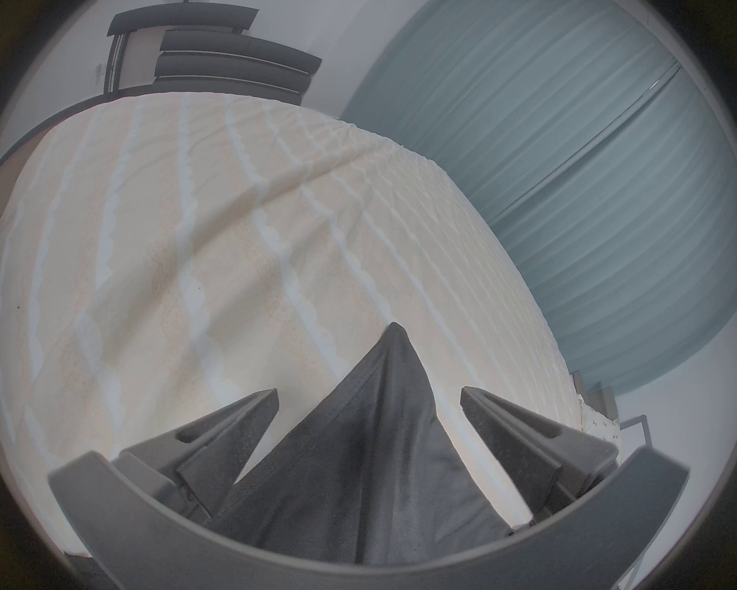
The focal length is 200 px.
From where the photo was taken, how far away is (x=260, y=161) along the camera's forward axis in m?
0.202

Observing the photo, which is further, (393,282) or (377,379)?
(393,282)

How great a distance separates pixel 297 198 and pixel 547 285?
145.2 cm

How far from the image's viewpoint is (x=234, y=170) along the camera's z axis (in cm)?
17.4

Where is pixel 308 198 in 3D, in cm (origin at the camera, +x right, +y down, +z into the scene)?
(-7.1, -11.5, 21.8)

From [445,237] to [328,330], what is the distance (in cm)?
35.5

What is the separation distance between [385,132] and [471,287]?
1.673 m

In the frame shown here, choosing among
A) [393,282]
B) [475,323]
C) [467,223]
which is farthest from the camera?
[467,223]

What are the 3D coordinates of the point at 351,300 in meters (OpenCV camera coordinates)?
(-0.015, 0.005, 0.186)

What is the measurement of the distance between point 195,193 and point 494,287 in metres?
0.593

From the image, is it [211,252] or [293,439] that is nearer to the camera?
[293,439]

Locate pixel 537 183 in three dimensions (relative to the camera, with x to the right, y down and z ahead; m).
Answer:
(1.000, -0.659, 0.847)

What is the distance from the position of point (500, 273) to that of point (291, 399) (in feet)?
2.229

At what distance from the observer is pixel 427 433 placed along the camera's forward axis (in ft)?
0.495

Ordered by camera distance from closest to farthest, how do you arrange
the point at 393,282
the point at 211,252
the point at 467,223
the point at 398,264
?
1. the point at 211,252
2. the point at 393,282
3. the point at 398,264
4. the point at 467,223

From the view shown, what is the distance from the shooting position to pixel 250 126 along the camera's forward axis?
22.5cm

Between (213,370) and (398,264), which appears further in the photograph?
(398,264)

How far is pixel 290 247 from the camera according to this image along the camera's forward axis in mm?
170

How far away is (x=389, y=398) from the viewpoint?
5.84 inches

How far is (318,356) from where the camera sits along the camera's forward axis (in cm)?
14.4

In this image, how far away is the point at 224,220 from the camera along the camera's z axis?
142 millimetres

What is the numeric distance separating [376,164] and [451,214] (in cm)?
26.5

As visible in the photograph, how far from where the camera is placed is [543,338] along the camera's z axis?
0.609 m
